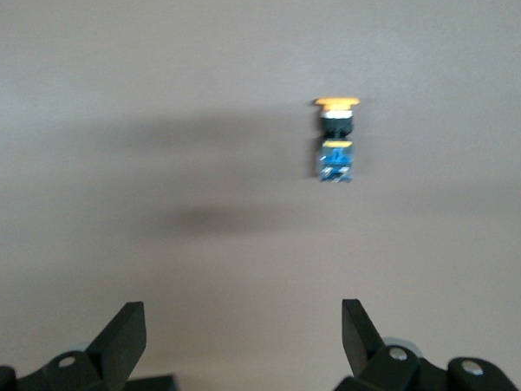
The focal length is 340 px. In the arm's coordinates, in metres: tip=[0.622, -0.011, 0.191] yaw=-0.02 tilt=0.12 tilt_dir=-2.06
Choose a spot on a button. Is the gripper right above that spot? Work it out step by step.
Button: at (336, 144)
Going straight down, the gripper lands at: (263, 199)
Error right in the image ≈ 0.070 m
Error up in the image ≈ 0.061 m
Image right, in the arm's axes = (cos(yaw), sin(yaw)) = (cos(-0.02), sin(-0.02)) = (1.000, -0.020)
Image up, in the arm's axes = (-sin(yaw), cos(yaw)) = (0.020, 1.000)
Move = error right * image right + error up * image up = 0.070 * (1.000, -0.020) + 0.061 * (0.020, 1.000) = (0.071, 0.060) m
Target = tip + move = (0.622, -0.011) + (0.071, 0.060) = (0.693, 0.049) m
Length of the move = sqrt(0.071^2 + 0.060^2) = 0.093 m
Lined up (within 0.02 m)? 0.093 >= 0.02, so no
